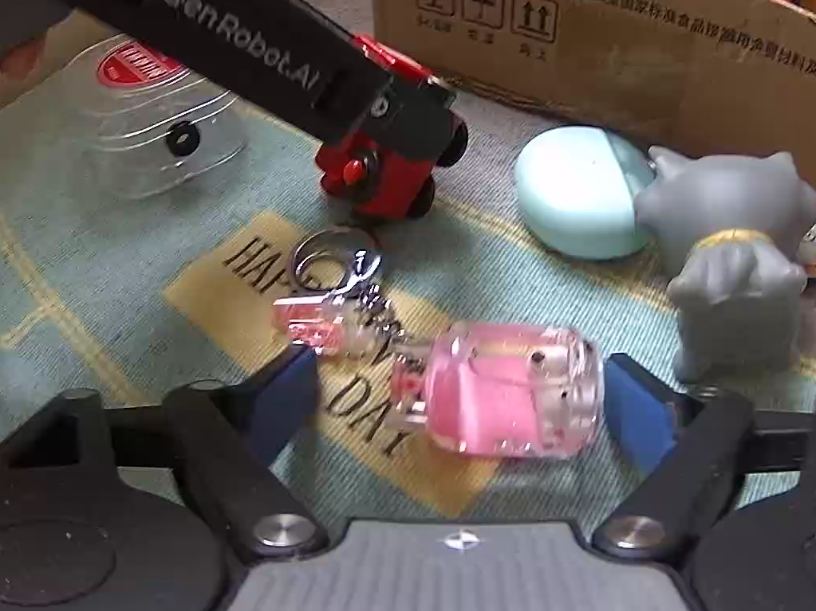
Is a leftward sweep from the image centre the one that risks meeting the mint case at (577,193)? No
A person stands across from the camera looking straight at it. To that person, is the pink keychain charm at (510,393) on the right or left side of the grey figurine at (729,249)? Right
If a text caption were centered exactly between the pink keychain charm at (510,393) and the grey figurine at (729,249), on which side of the caption would the grey figurine at (729,249) be: right or left? Right
To drag a selection box from the center of the pink keychain charm at (510,393) to the center of the grey figurine at (729,249) in top-origin pixel coordinates, would the y displacement be positive or negative? Negative
Swinging the camera to the left, is the mint case at (577,193) lost from view later or earlier than the middle of the current shot? Earlier
